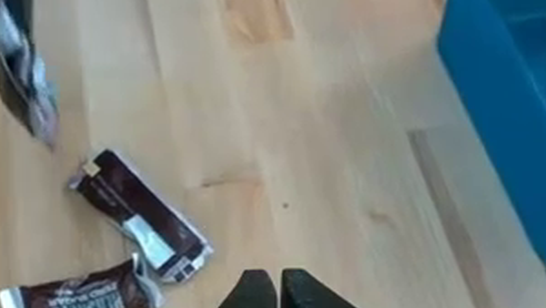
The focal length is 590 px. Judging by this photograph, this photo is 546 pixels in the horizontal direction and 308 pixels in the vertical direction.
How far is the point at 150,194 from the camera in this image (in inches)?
11.97

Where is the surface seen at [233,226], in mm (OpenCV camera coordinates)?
(-21, 38, 310)

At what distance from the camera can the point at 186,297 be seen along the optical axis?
0.288m

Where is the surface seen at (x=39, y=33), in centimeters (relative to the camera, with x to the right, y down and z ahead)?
(-14.7, -7.5, 37.0)

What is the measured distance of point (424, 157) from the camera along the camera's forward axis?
1.122 feet

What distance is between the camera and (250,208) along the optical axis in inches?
12.47

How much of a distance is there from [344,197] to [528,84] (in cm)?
10.4

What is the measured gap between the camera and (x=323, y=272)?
301 mm

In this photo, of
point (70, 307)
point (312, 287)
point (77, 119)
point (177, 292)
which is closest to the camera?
point (312, 287)

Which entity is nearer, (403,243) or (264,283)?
(264,283)

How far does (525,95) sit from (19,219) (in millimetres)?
262

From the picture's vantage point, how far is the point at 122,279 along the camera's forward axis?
0.916ft

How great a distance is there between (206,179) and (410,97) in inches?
5.22

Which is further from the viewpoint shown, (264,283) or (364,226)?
(364,226)

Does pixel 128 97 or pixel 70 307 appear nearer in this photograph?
pixel 70 307

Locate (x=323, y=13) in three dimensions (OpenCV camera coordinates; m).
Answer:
(0.031, -0.089, 0.394)

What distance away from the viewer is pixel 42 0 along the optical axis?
15.12 inches

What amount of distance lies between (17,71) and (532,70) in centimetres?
29.8

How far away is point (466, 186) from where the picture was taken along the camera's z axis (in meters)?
0.334

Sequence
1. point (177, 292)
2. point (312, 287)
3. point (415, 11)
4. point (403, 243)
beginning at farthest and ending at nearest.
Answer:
point (415, 11), point (403, 243), point (177, 292), point (312, 287)

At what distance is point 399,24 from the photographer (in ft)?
1.292

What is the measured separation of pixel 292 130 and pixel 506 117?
0.113m

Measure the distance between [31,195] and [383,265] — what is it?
189 mm
